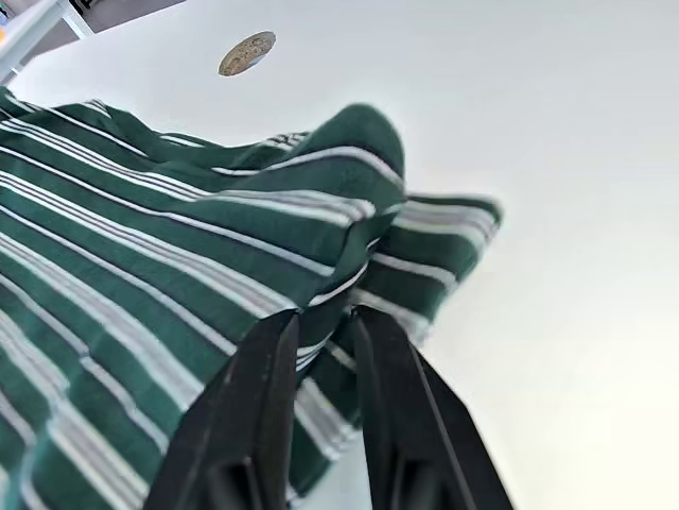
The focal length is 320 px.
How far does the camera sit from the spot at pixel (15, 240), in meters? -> Estimated at 0.220 m.
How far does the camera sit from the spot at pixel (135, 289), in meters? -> Estimated at 0.169 m.
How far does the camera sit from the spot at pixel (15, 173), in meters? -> Estimated at 0.255 m.
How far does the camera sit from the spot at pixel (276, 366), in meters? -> Estimated at 0.070 m.
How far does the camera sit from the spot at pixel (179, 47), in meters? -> Estimated at 0.319 m.
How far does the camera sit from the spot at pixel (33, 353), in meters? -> Estimated at 0.170 m.
